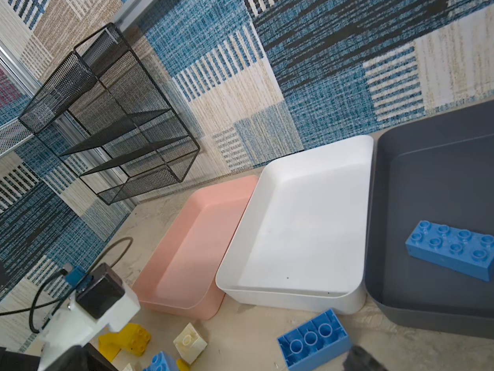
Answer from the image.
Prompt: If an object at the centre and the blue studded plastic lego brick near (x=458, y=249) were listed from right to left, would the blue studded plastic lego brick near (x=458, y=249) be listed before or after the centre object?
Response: before

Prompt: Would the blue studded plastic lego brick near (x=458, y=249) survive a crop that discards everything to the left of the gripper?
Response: yes

